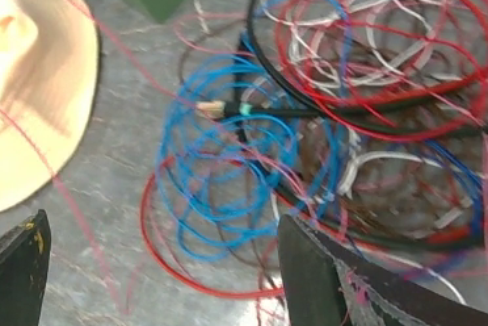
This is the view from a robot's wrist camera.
How far is the tan hat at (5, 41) laterally from where the fingertips are? (in cm) Digits only. Count right as positive.
-14.7
Distance the end effector must still advance to draw even with the tan hat? (in cm) Digits only.
30.6
